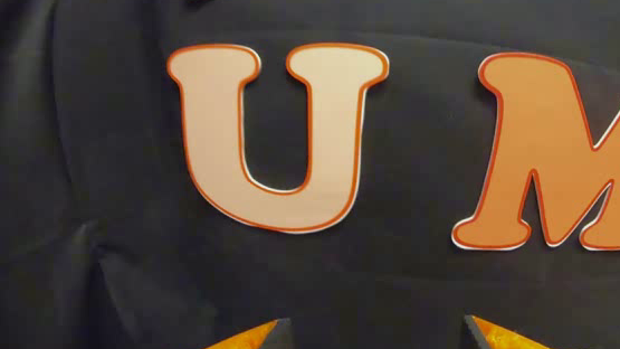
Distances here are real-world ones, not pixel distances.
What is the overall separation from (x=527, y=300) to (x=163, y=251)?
66.8cm

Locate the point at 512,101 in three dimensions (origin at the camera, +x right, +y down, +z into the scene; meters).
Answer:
(0.248, -0.106, 0.386)

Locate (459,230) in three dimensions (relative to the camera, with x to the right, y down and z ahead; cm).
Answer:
(20.4, 9.0, 45.6)

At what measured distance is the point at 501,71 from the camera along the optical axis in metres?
0.380

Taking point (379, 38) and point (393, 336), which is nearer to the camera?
point (379, 38)

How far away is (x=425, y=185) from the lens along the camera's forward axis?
1.490 ft

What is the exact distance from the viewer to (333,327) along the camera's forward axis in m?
0.578

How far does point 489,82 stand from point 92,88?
659 mm

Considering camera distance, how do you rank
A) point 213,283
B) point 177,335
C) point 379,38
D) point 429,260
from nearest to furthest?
point 379,38 → point 429,260 → point 213,283 → point 177,335

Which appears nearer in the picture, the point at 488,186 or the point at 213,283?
the point at 488,186

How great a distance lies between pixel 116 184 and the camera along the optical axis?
2.028ft

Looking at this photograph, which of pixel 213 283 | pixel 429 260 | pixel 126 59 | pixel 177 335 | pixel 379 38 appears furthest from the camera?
pixel 177 335

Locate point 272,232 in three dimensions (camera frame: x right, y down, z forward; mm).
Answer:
(-61, 101, 551)

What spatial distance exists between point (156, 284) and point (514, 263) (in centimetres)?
68.4

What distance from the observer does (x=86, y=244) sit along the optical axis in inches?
25.06

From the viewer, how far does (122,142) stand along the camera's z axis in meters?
0.591

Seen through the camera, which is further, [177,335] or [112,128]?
[177,335]

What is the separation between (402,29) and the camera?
0.404m

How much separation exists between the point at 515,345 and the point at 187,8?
0.589m

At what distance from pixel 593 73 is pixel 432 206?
312 mm

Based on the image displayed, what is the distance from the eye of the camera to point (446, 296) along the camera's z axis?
498 millimetres

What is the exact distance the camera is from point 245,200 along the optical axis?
545 mm

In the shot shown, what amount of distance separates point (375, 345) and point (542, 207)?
0.395m
